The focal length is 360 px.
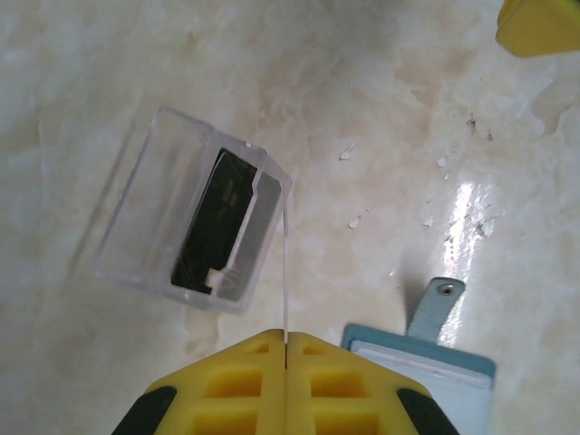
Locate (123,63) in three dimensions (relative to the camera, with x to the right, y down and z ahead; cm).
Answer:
(-12.6, -12.3, 27.8)

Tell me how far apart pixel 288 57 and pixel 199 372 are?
0.264 metres

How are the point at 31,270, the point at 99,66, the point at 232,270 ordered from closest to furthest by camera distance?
the point at 232,270 < the point at 31,270 < the point at 99,66

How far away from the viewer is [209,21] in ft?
0.932

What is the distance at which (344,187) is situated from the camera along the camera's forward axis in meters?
0.264

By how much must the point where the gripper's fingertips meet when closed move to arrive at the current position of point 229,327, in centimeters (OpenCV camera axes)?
(-3.8, 4.0, 15.3)

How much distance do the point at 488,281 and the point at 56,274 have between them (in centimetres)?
30.8

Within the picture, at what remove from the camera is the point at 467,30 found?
0.285 metres

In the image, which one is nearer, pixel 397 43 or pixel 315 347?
pixel 315 347

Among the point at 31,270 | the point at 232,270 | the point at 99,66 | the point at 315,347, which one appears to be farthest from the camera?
the point at 99,66

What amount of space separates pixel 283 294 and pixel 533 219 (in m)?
0.192

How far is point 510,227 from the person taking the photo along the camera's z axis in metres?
0.260

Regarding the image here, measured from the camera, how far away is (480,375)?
0.235 metres

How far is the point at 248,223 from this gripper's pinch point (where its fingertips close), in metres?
0.146

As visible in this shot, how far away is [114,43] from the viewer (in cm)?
28.0

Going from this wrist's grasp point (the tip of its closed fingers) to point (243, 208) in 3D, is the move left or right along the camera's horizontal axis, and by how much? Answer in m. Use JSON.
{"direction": "left", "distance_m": 0.027}

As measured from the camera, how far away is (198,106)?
27.3 cm

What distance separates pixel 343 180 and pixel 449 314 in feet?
0.387

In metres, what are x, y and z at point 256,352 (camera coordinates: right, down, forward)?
(-0.006, 0.029, 0.078)

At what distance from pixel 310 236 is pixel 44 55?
9.91 inches

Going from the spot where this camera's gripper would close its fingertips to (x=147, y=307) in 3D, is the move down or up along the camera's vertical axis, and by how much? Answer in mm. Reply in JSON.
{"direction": "down", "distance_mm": 27}

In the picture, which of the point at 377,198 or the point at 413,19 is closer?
the point at 377,198

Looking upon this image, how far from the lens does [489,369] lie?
0.781ft

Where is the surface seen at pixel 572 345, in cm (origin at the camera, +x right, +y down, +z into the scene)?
(20.2, 8.8, 24.7)

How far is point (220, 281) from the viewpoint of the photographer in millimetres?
227

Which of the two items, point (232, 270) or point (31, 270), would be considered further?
point (31, 270)

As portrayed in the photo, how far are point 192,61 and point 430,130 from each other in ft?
0.630
